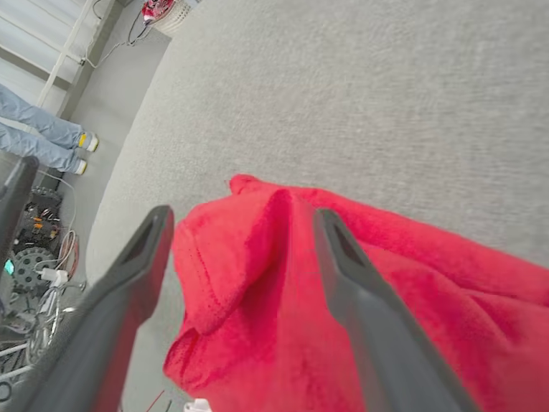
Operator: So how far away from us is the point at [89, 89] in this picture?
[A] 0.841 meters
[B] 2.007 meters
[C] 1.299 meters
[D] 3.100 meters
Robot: [D] 3.100 meters
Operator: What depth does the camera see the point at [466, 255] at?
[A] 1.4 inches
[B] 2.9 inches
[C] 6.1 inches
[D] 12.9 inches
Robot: [C] 6.1 inches
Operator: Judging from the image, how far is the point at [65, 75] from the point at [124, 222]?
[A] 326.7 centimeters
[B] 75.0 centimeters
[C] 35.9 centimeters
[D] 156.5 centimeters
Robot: [A] 326.7 centimeters
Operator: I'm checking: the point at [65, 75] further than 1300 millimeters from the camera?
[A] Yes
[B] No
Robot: [A] Yes
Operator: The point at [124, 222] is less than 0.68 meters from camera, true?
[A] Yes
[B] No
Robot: [A] Yes
